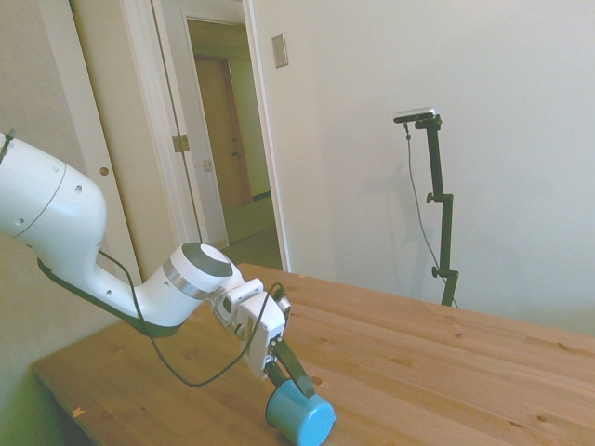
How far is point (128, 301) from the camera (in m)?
0.579
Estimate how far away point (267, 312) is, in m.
0.571
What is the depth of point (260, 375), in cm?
67.5
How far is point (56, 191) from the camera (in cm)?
43.6
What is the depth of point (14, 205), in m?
0.406
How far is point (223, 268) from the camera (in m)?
0.634
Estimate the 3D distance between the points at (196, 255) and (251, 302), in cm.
11.9
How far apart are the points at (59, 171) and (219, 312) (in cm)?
33.8
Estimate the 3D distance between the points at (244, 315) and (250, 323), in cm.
1.9
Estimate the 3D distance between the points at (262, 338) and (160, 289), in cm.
18.5
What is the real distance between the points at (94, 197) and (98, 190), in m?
0.020
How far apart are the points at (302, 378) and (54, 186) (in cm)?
42.5
